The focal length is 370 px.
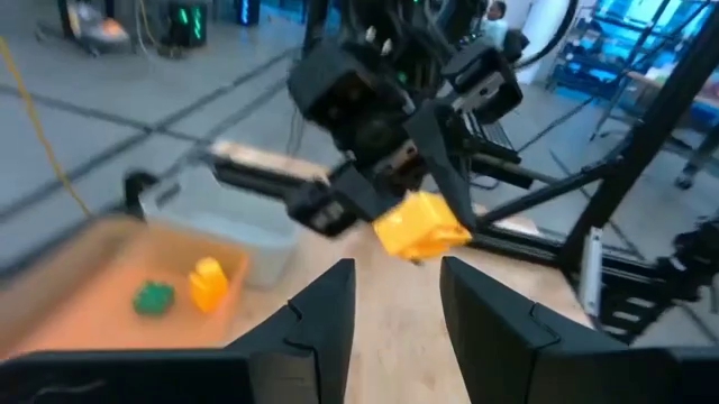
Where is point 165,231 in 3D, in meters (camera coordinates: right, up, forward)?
(-0.246, -0.032, 0.453)

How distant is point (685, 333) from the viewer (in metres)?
2.022

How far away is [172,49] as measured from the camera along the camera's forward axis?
4160 mm

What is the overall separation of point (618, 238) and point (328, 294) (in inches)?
129.22

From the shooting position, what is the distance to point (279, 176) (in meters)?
0.708

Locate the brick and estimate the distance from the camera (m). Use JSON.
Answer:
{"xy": [419, 225], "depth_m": 0.188}

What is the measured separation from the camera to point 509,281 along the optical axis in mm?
630

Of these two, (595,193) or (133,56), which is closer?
(595,193)

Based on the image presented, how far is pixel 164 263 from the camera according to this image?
47.2cm

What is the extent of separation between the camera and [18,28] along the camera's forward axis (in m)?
3.563

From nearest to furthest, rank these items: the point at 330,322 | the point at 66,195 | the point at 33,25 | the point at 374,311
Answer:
1. the point at 330,322
2. the point at 374,311
3. the point at 66,195
4. the point at 33,25

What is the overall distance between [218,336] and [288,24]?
5.898 m

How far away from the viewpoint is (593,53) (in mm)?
4292

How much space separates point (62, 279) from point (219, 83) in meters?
3.674

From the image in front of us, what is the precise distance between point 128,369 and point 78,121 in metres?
3.094

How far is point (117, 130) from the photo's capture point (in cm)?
243.9

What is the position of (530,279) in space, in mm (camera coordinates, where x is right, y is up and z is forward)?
(300, -132, 645)

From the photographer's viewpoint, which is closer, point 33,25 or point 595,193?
point 595,193
